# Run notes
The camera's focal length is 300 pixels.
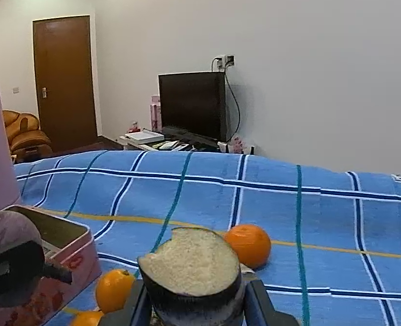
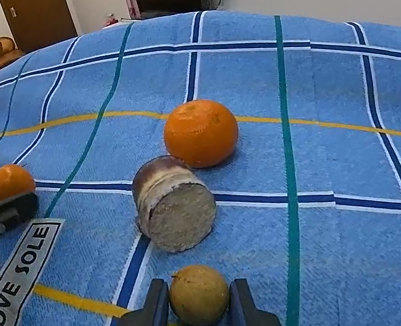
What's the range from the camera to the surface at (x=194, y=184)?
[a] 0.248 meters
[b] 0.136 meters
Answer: [b] 0.136 meters
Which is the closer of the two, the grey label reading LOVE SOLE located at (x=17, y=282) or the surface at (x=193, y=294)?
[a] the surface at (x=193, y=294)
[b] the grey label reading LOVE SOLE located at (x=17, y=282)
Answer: [a] the surface at (x=193, y=294)
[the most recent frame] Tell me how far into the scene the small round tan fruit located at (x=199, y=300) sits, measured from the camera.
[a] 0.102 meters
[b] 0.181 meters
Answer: [a] 0.102 meters
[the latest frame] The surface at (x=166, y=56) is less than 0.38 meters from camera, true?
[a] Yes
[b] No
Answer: [a] Yes
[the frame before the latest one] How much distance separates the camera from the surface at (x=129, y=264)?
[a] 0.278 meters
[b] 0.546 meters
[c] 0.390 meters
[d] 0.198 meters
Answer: [a] 0.278 meters
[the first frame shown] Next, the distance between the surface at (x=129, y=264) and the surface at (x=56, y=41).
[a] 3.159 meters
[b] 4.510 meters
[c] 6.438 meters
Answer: [b] 4.510 meters
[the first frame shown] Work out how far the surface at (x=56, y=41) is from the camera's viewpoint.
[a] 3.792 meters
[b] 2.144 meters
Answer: [a] 3.792 meters
